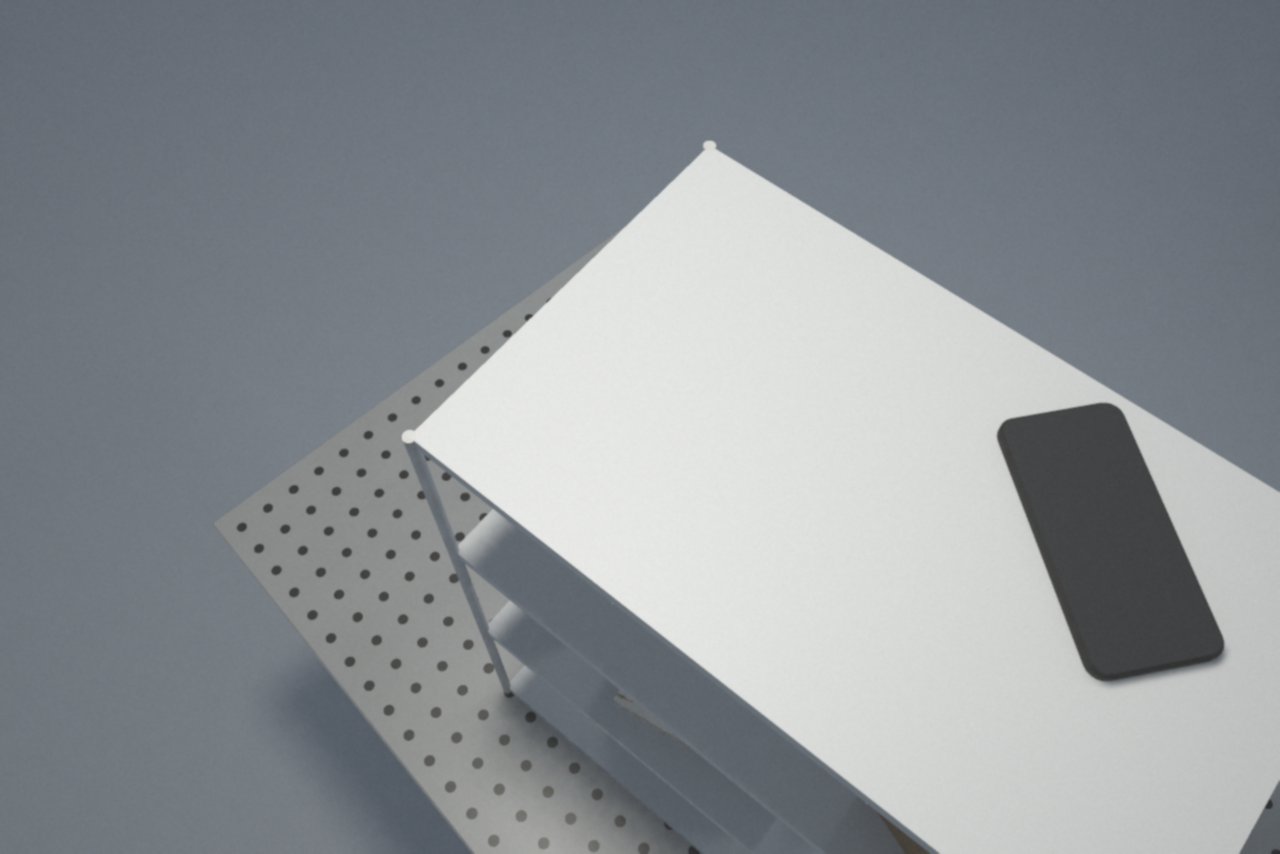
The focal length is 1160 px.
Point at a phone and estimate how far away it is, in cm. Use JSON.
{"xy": [1108, 543], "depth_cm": 61.1}
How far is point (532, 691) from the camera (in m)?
1.091
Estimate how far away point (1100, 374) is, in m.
2.293
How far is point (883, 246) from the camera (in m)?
2.446
